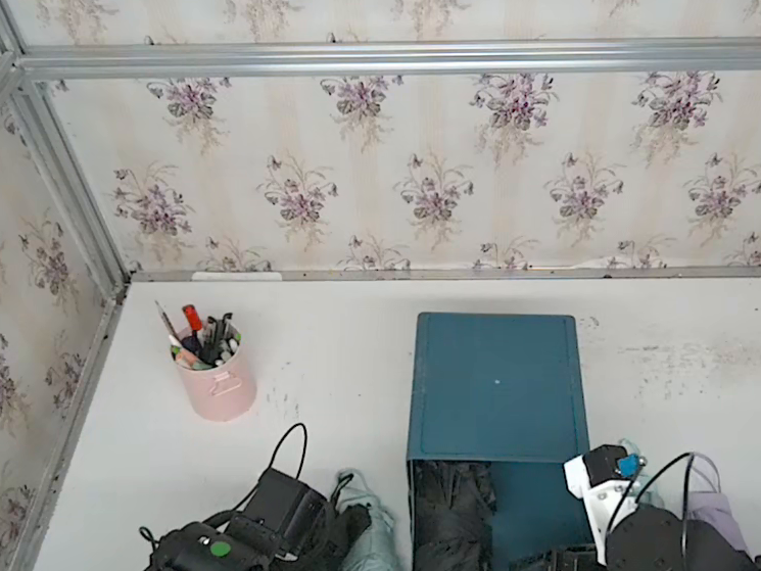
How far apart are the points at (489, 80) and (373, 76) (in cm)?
16.0
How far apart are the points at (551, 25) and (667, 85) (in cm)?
19.1
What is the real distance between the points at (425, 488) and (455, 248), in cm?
57.5
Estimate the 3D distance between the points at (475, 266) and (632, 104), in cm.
36.7
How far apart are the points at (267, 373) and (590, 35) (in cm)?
65.3
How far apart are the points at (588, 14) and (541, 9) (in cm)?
6.0
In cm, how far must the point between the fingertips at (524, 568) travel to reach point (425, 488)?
13.8
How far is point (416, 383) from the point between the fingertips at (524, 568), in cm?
23.9
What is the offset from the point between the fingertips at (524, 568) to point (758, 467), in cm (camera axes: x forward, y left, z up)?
32.9, -34.6, 3.5
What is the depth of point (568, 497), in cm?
61.9
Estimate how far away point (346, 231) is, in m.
1.213
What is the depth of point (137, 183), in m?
1.135
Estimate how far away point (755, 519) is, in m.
0.949
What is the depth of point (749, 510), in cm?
94.9
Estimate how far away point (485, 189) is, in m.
1.156
